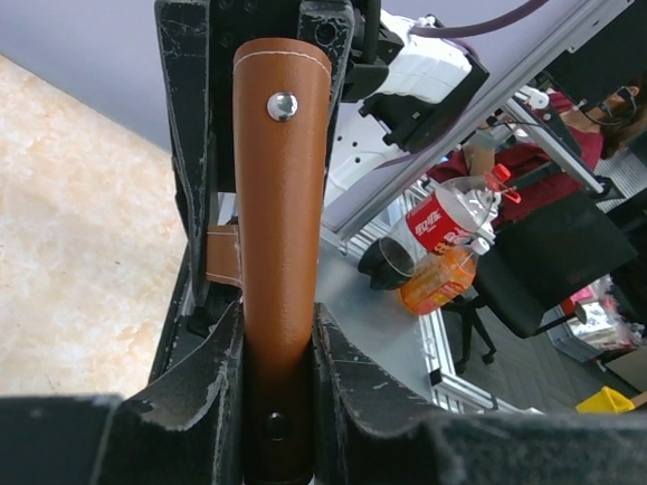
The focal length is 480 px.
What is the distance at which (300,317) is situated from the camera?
11.4 centimetres

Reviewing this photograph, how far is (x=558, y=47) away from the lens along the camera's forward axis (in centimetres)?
80.1

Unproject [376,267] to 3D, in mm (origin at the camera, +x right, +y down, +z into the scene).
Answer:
(101, 50, 973)

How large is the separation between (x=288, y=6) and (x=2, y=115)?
633 millimetres

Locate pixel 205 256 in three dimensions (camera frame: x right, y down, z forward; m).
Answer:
(-0.050, 0.006, 0.200)

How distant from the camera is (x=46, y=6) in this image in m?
0.731

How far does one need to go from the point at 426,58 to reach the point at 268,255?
0.382m

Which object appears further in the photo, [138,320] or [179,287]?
[179,287]

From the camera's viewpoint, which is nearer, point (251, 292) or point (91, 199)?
point (251, 292)

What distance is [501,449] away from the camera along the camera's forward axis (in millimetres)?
34

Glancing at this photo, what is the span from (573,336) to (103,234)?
3964 millimetres

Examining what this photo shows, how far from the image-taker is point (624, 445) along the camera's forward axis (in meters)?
0.034

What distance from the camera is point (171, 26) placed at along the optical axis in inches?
7.29

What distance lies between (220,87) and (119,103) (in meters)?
0.727

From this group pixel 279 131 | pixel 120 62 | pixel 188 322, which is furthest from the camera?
pixel 120 62

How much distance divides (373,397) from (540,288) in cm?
294.5

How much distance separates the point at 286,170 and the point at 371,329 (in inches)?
32.63

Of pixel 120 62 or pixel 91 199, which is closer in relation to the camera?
pixel 91 199

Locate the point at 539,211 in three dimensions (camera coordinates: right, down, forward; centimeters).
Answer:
(116.7, -16.7, 274.5)

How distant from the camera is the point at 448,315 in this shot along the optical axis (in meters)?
2.880

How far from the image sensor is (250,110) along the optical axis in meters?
0.107

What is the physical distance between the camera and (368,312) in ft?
3.070

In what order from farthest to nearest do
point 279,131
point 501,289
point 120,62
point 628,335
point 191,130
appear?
point 628,335 > point 501,289 > point 120,62 > point 191,130 > point 279,131
